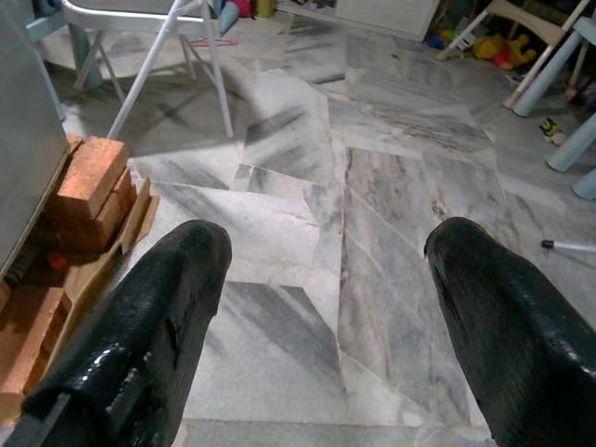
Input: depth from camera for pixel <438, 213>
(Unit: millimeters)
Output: 1269
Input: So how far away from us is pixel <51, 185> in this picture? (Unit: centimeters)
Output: 75.7
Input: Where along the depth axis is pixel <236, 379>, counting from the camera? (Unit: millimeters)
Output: 805
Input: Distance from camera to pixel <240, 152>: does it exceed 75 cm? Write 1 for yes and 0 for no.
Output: 1
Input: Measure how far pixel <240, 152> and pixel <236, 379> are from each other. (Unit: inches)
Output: 29.5
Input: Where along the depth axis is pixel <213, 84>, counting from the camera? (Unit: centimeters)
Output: 153.3
